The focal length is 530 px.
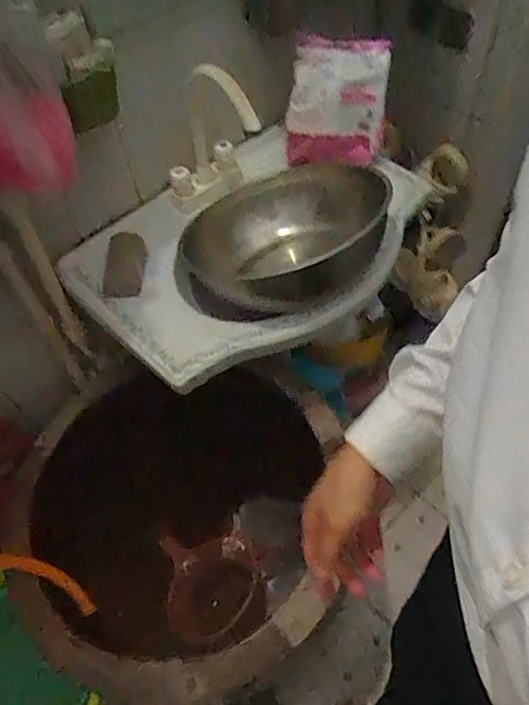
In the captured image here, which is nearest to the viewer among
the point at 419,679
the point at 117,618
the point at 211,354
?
the point at 211,354

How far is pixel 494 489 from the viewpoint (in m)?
0.26

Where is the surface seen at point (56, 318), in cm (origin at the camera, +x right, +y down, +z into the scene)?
(-35.5, -5.8, 90.6)

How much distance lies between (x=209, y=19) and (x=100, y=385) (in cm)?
66.7

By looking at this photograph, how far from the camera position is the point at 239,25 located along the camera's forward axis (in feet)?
2.60

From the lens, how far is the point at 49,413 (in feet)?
3.26

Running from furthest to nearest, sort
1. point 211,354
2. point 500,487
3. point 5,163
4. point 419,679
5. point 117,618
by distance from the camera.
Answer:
point 419,679 → point 117,618 → point 211,354 → point 5,163 → point 500,487

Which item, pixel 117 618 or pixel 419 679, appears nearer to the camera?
pixel 117 618

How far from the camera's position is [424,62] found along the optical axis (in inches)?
41.21

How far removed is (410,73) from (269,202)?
41.5 centimetres

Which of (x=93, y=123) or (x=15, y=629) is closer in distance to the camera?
(x=93, y=123)

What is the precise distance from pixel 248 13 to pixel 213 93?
0.430 ft

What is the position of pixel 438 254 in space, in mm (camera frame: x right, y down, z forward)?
(406, -229, 1233)

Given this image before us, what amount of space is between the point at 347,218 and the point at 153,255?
38.1cm

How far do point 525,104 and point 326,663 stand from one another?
4.151ft

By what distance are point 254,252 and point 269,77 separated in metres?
0.32

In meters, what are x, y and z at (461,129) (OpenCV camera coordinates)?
(0.389, -0.441, 1.047)

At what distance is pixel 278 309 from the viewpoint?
80.9cm

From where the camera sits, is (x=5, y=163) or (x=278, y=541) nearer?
(x=5, y=163)

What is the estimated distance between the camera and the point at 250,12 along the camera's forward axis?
82.7 cm

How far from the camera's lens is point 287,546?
3.237ft

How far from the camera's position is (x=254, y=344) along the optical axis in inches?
30.68

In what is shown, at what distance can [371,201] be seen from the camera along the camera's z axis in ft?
3.37
